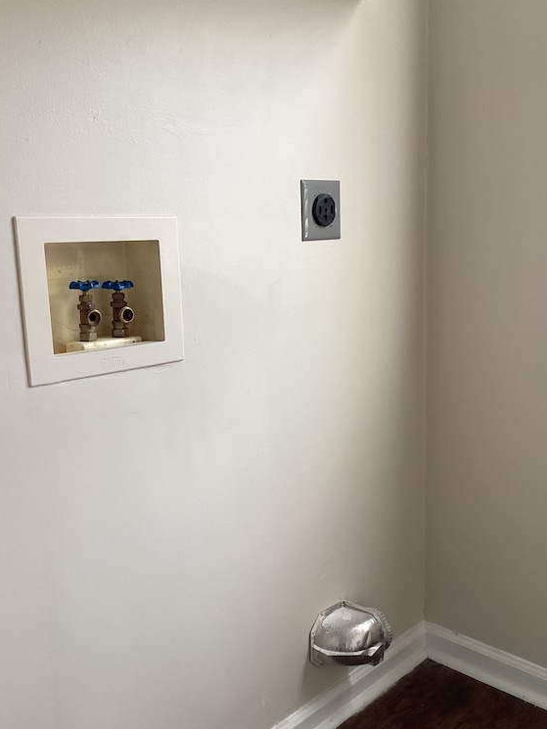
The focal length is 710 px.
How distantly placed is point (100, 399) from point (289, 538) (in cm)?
57

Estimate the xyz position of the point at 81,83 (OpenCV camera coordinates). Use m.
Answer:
(-0.28, -0.42, 1.06)

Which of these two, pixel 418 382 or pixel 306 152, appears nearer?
pixel 306 152

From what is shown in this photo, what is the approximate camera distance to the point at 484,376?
169 centimetres

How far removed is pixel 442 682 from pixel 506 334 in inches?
35.1

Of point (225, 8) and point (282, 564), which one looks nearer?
point (225, 8)

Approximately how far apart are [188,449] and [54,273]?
1.26 ft

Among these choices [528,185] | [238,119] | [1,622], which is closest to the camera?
[1,622]

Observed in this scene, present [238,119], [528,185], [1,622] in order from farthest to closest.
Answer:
[528,185]
[238,119]
[1,622]

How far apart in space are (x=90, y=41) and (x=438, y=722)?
61.9 inches

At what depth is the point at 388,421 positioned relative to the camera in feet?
5.65

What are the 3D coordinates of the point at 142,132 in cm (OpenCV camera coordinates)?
(-21, -37, 114)

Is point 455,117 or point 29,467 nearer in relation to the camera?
point 29,467

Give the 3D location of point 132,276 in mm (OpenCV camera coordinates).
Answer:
(-244, -153, 1237)

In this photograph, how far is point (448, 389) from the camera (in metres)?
1.77

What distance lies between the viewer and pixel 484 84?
1587mm

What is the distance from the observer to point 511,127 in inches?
61.2

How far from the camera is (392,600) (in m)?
1.81

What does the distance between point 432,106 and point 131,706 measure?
144cm

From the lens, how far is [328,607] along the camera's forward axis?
1615 mm

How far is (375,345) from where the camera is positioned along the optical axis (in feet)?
5.42

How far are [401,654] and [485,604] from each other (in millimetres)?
255

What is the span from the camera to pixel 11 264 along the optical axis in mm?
1010
